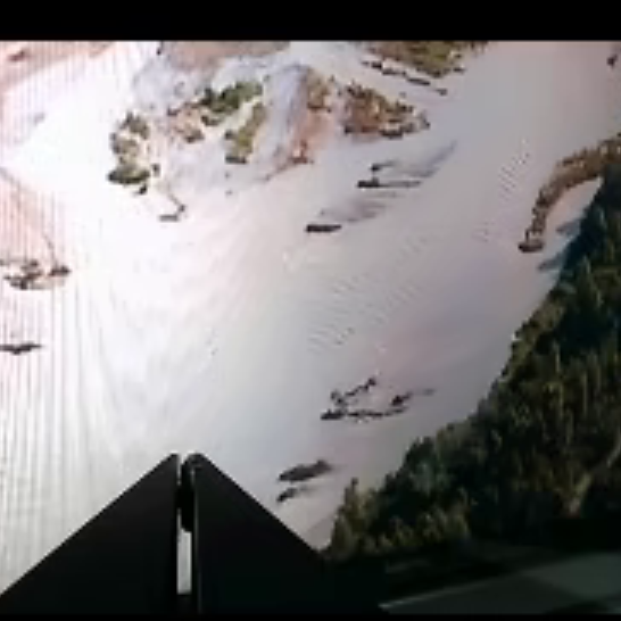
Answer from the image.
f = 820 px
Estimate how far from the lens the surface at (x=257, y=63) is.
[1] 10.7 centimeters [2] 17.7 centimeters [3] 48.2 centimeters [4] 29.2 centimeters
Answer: 4
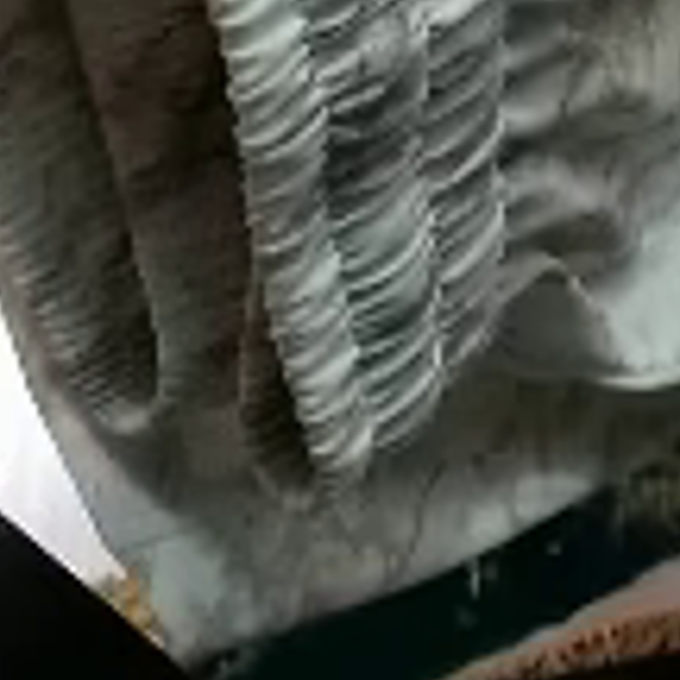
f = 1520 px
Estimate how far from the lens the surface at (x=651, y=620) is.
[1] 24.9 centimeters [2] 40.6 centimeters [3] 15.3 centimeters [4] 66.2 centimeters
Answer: 2
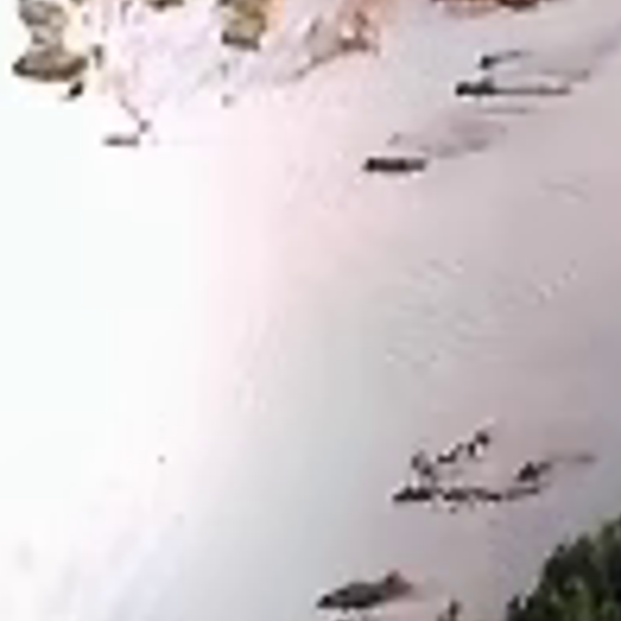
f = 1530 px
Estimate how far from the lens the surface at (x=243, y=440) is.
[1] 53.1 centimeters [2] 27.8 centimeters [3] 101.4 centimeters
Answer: 2
